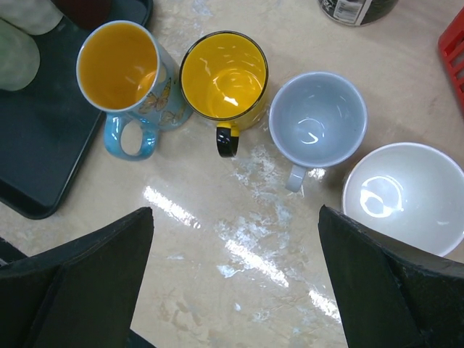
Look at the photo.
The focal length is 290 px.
Determine the physical width of the blue mug at pixel (127, 75). Write numbers in words.

three inches

Tell me the actual length of the blue mug at pixel (127, 75). Write numbers in words.

five inches

what depth is the yellow mug at pixel (225, 70) at
Write numbers in words.

fourteen inches

What's the distance from my viewpoint to the blue mug at pixel (127, 75)? Write numbers in words.

thirteen inches

